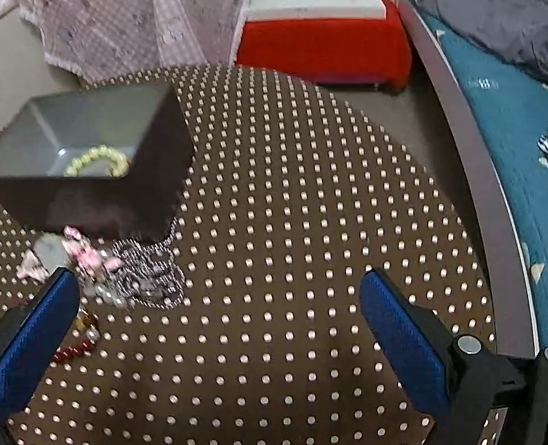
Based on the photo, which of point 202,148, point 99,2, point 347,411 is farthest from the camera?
point 99,2

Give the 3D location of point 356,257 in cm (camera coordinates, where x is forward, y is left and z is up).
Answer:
(21.1, -5.1, -2.2)

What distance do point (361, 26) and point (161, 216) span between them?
1234 millimetres

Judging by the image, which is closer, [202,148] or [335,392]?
[335,392]

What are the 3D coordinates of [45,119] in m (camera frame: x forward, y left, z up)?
(0.251, 0.200, 0.087)

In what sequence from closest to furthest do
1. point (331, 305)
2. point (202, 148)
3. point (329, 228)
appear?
point (331, 305) < point (329, 228) < point (202, 148)

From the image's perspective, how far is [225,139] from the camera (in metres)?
0.278

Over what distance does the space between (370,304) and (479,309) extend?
0.121 meters

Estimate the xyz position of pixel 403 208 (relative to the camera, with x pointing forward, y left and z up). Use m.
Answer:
(0.227, -0.088, 0.007)

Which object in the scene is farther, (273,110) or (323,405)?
(273,110)

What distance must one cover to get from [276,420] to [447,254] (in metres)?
0.139

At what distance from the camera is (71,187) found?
18.2 centimetres

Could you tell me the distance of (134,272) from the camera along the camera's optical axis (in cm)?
20.9

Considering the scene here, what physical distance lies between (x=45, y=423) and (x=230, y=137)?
0.826 ft

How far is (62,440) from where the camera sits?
0.146 meters

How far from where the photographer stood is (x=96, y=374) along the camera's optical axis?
17.3cm

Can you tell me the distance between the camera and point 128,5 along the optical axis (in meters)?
0.760

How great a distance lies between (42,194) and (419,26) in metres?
1.286

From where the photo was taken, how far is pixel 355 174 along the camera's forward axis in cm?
24.8

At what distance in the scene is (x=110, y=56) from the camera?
89.1cm

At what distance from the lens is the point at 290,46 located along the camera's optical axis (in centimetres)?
123.5

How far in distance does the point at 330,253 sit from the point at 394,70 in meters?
1.313

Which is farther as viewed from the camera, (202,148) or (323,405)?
(202,148)
